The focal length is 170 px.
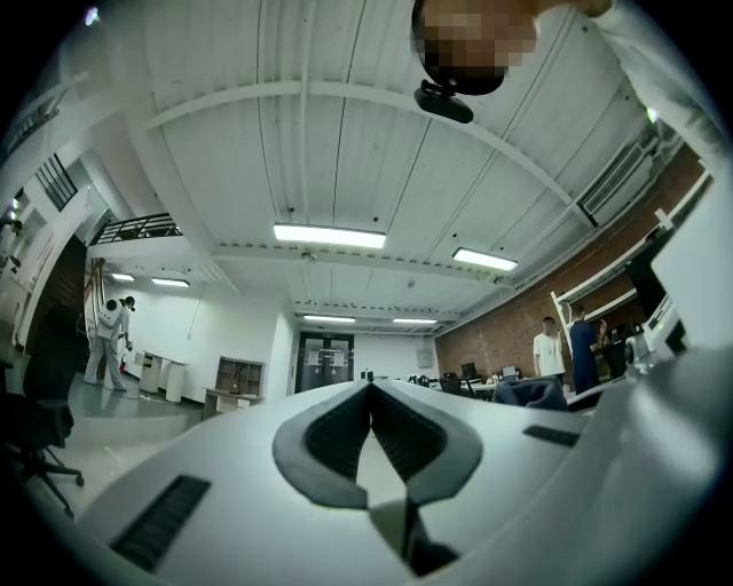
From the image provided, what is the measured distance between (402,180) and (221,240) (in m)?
2.769

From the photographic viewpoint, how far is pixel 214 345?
2.636 m

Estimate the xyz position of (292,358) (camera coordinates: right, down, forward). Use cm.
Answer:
(-219.5, 188.5, 462.6)

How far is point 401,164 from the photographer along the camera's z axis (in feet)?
4.743

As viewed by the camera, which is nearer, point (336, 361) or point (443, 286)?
point (443, 286)

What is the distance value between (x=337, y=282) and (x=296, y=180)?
2.097m

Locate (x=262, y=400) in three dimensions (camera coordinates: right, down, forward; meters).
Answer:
(-1.830, 1.846, 2.451)

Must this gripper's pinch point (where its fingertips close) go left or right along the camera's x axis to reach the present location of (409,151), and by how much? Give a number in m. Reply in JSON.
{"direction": "right", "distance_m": 0.387}

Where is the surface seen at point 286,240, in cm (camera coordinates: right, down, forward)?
(-118.9, -79.3, 233.5)

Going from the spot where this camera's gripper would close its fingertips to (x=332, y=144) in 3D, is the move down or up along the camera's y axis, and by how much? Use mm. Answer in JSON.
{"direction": "up", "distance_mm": 1436}

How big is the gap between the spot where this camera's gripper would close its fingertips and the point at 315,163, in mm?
1945

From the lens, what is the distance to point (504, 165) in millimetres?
1287

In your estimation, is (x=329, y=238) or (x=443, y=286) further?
(x=443, y=286)

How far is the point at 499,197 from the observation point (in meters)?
1.647

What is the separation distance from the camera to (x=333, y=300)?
4.162 meters

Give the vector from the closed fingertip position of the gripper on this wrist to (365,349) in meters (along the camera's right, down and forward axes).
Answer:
(-0.061, 1.576, 4.821)

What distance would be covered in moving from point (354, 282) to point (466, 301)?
3123 mm

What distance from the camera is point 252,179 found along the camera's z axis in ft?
4.778

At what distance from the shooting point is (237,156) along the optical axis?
120.0 cm

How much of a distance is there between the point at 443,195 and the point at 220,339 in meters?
4.397

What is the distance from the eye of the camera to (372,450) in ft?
7.046

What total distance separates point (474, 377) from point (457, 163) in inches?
177.91

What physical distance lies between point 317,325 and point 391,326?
7.123 ft

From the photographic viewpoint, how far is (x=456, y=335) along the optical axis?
496.7 centimetres

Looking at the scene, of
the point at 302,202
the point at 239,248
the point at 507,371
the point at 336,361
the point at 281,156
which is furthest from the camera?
the point at 336,361

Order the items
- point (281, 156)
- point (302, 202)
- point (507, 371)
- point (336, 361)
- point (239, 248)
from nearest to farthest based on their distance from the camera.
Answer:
point (281, 156), point (302, 202), point (239, 248), point (507, 371), point (336, 361)

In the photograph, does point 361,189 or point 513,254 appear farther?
point 513,254
